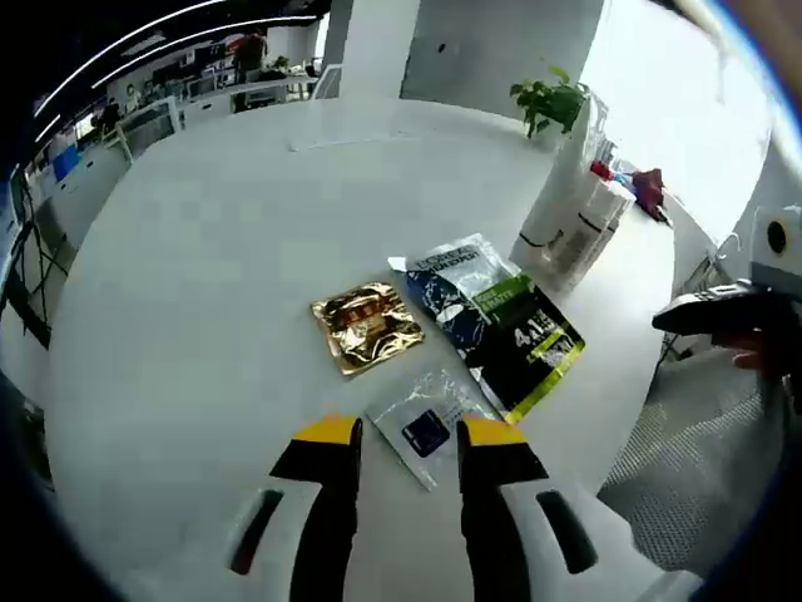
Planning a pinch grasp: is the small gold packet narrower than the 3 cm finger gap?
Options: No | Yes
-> No
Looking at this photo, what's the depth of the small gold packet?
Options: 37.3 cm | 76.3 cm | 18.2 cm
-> 18.2 cm
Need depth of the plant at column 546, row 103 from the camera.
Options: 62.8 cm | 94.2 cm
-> 62.8 cm
